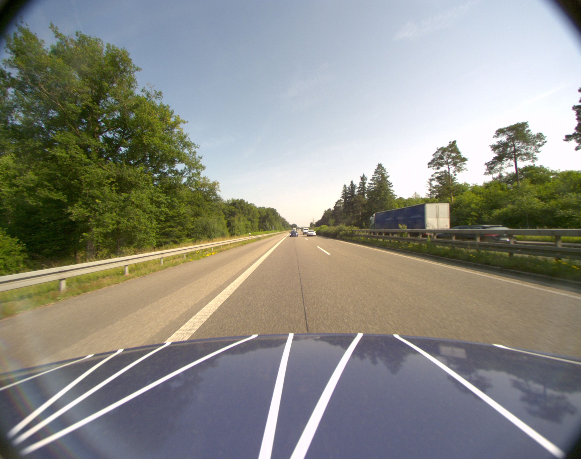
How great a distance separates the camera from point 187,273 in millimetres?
8349

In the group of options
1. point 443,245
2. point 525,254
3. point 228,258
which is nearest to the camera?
point 525,254

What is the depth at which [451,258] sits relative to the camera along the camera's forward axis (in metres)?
8.74

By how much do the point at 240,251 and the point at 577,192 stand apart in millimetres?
44846

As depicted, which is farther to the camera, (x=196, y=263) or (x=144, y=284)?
(x=196, y=263)

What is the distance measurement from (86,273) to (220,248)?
11138mm

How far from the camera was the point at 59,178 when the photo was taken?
15388 millimetres

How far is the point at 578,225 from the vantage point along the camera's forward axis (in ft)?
74.8

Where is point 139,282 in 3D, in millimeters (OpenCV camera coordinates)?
(-5357, 1777, 7197)

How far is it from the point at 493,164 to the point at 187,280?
45338mm

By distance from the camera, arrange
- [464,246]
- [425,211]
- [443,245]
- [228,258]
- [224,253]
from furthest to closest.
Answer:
1. [425,211]
2. [224,253]
3. [228,258]
4. [443,245]
5. [464,246]

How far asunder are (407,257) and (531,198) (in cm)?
3155

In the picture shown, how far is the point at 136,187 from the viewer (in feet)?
49.6

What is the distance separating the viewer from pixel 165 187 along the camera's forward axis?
2179cm

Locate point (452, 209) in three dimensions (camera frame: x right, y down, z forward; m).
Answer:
(15.49, -2.13, 19.65)

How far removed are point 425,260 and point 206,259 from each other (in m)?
12.1

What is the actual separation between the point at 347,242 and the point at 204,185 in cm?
4638

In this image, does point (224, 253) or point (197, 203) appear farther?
point (197, 203)

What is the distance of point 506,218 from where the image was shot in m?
30.9

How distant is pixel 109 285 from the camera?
21.1 ft

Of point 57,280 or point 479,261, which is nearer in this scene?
point 57,280

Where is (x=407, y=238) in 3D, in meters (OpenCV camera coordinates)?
(8.08, 0.44, 14.19)

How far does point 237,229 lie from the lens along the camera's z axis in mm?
36630
